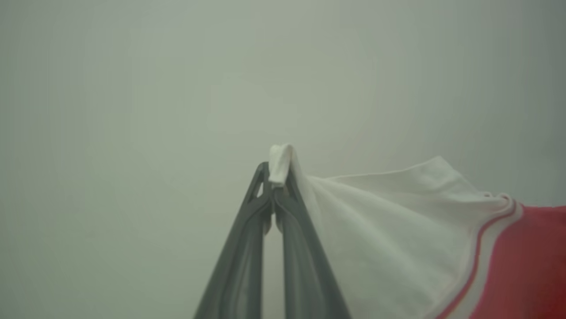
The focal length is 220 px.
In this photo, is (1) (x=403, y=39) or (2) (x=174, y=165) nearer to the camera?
(2) (x=174, y=165)

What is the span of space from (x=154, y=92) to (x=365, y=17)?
45.0cm

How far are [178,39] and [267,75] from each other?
0.588ft

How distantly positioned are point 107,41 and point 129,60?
0.190 feet

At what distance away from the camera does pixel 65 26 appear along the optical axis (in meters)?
0.38

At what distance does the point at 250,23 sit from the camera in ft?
1.43

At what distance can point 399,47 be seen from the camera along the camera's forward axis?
1.487 ft

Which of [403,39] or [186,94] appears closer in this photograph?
[186,94]

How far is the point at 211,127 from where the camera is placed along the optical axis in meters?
0.39

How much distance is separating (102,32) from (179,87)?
18.0 cm

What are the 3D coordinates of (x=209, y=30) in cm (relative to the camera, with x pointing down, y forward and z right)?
(-23.1, 42.3, -14.4)

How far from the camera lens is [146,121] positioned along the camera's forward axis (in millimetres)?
377

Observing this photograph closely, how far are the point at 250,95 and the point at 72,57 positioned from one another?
1.082ft

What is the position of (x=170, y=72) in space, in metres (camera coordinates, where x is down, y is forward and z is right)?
(-0.138, 0.394, -0.207)

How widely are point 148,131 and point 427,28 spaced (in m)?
0.59

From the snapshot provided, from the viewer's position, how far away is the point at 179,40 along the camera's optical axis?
407mm

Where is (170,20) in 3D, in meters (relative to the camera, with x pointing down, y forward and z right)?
(-0.244, 0.410, -0.215)

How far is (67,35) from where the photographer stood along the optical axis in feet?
1.25

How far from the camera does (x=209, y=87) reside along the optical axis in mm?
400

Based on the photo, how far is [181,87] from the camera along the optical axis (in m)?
0.39
